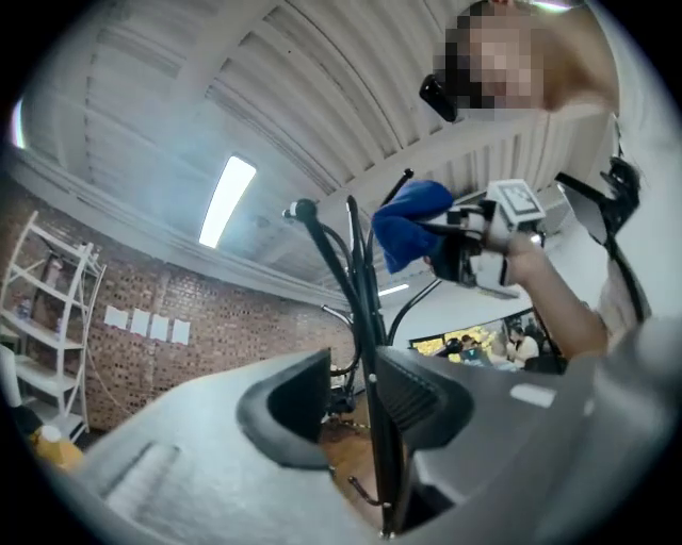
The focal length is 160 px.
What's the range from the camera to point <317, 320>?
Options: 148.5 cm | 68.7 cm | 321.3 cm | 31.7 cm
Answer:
321.3 cm
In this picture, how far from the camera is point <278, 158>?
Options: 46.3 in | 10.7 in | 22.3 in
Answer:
46.3 in
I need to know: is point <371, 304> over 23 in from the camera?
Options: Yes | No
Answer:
No
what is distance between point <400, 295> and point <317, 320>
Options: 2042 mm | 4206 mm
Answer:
2042 mm
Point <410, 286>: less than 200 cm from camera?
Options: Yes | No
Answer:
No
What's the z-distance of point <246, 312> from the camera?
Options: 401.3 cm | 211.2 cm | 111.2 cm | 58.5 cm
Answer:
211.2 cm
